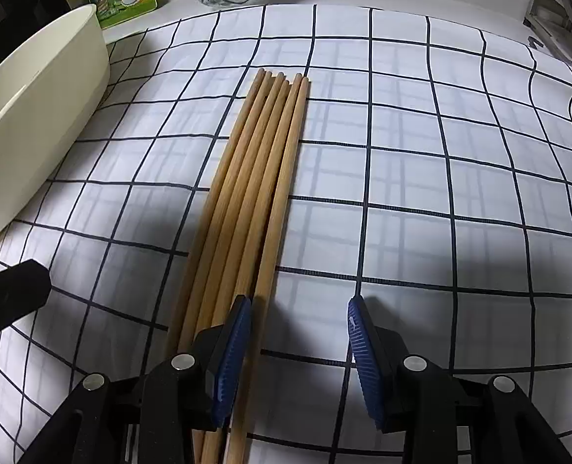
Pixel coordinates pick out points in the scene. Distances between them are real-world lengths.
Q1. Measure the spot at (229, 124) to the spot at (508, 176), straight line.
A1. About 181mm apart.

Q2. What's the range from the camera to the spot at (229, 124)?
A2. Roughly 187mm.

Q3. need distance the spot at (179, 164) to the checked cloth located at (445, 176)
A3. Estimated: 158mm.

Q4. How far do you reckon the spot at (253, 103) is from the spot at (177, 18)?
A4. Close to 255mm.

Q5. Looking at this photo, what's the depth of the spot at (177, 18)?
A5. It's roughly 305mm from the lens.

